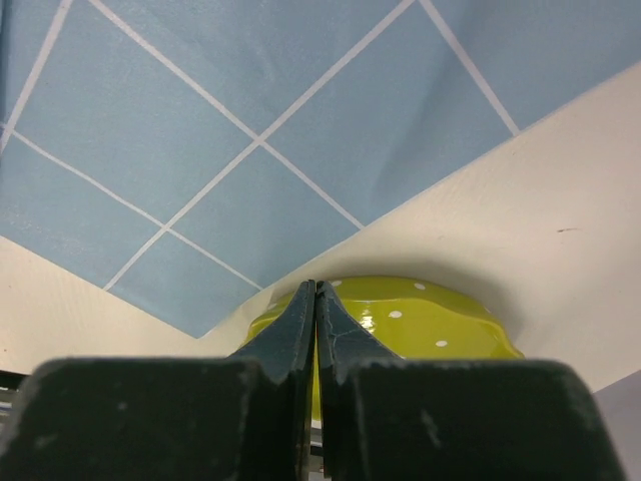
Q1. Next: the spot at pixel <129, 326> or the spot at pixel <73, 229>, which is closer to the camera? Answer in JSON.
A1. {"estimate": "spot at pixel <73, 229>"}

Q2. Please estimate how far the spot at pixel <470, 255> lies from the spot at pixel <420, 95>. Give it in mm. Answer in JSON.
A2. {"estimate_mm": 98}

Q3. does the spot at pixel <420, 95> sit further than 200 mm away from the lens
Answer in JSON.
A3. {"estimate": false}

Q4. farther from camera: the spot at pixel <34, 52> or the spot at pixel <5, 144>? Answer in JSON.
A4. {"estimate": "spot at pixel <5, 144>"}

